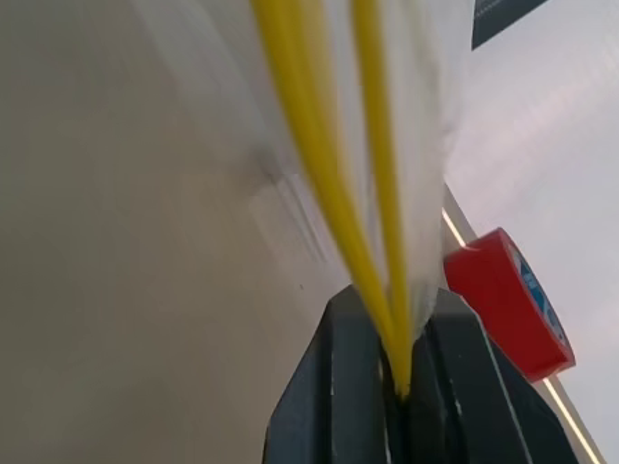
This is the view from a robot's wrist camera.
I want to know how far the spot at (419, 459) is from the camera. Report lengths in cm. 6.1
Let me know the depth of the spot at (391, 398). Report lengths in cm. 6.5
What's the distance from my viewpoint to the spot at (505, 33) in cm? 77.9
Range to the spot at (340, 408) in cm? 6.2
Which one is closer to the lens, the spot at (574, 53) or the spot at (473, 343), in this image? spot at (473, 343)
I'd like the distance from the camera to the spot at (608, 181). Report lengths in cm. 73.1
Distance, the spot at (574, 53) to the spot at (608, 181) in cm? 18.5
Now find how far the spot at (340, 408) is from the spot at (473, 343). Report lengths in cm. 1.9
